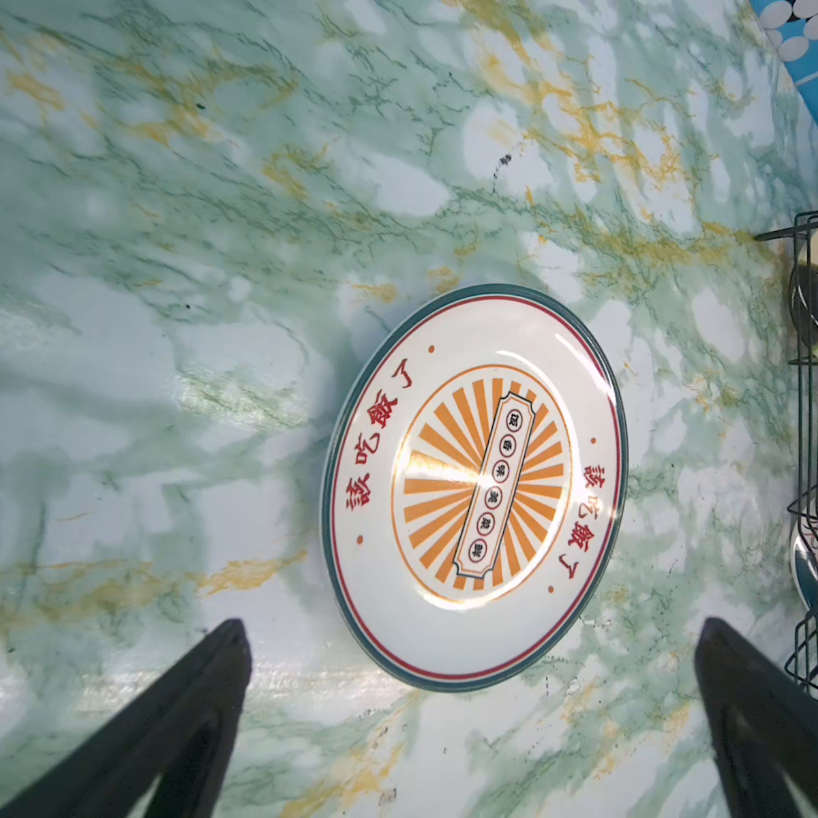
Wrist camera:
how far do the fingers have to go forward to get to the white plate @ x=474, y=490
(Unit: m) Round it. Around 0.12 m
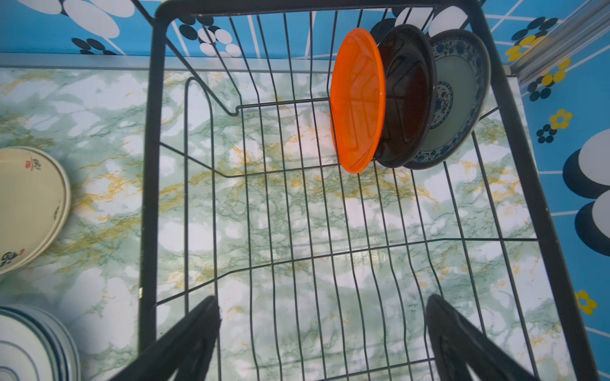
how far do the fingers have to go forward to get to the orange plate @ x=358, y=98
(Unit: m) Round it. Around 0.22 m
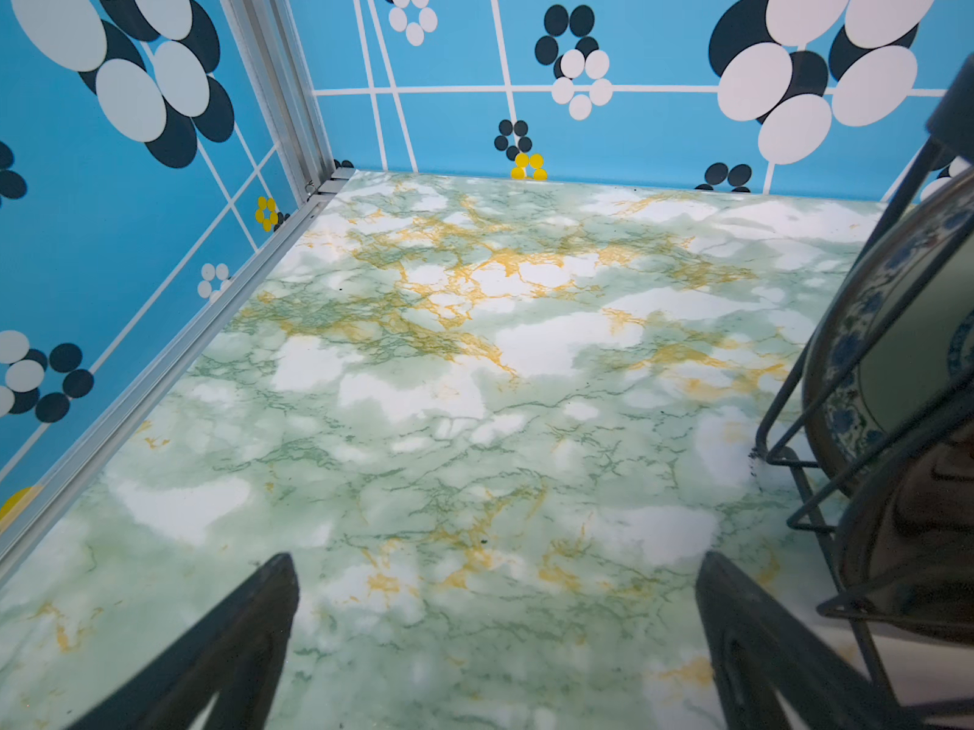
how far do the fingers have to go forward to get to the dish rack @ x=880, y=236
(Unit: m) Round it. Around 0.08 m
